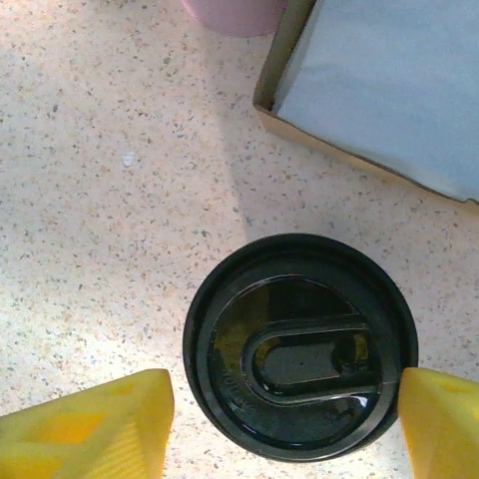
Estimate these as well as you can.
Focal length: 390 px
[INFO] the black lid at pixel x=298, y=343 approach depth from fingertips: 0.036 m
